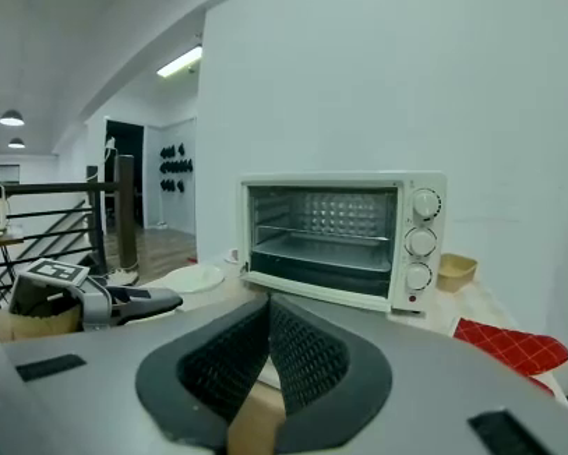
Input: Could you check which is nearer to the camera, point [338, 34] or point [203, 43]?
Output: Point [338, 34]
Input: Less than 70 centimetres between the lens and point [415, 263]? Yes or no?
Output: Yes
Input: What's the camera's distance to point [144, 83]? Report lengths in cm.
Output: Approx. 300.9 centimetres
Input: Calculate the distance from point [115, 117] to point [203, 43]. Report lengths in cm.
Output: Approx. 346.4 centimetres
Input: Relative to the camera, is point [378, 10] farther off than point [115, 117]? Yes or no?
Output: No
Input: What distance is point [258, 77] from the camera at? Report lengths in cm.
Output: Approx. 77.1 centimetres
